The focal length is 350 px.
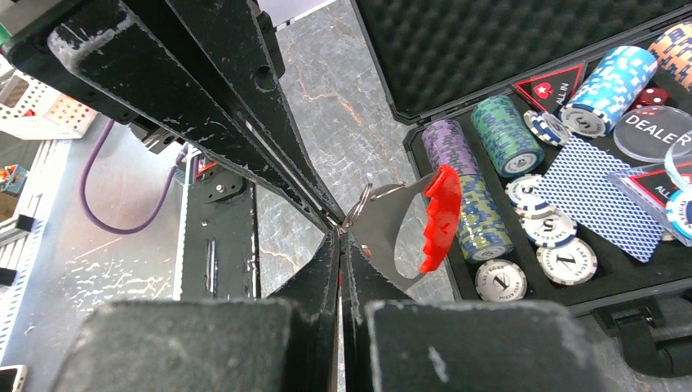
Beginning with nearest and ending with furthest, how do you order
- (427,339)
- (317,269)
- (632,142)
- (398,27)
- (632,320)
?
(427,339), (317,269), (632,320), (632,142), (398,27)

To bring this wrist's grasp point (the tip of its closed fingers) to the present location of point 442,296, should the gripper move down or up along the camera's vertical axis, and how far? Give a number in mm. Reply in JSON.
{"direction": "down", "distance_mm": 78}

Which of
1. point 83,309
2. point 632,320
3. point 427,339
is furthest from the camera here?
point 83,309

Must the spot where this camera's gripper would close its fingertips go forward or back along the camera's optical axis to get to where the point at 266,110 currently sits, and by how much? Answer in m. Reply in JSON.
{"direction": "back", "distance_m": 0.021}

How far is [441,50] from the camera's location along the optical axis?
37.0cm

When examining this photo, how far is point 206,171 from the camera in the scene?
530 mm

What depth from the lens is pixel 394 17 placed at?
1.222ft

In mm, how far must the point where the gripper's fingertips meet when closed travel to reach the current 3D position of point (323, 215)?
17

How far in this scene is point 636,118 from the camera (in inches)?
10.94

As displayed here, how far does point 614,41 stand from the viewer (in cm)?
31.9

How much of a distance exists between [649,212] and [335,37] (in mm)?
477

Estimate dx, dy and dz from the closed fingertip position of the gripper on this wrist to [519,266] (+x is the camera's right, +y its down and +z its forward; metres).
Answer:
(0.144, 0.040, 0.135)

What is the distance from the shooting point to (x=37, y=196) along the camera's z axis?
2.375 feet

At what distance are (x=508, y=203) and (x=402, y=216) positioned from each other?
0.155m

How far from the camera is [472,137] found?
0.336 meters

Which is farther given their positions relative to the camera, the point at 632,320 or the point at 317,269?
the point at 632,320

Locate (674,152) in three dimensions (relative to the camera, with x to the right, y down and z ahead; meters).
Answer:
(0.238, -0.032, 0.252)

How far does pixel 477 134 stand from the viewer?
33.3 cm

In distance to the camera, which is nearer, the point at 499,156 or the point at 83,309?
the point at 499,156

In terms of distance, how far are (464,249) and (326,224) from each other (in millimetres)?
163

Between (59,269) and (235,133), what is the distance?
0.654 meters

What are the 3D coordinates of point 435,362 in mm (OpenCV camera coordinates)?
(8, 14, 31)

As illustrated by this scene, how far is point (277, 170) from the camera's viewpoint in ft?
0.465

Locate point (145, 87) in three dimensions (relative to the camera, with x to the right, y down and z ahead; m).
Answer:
(-0.057, -0.031, 0.100)

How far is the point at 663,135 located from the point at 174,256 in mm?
548

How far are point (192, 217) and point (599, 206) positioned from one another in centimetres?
48.3
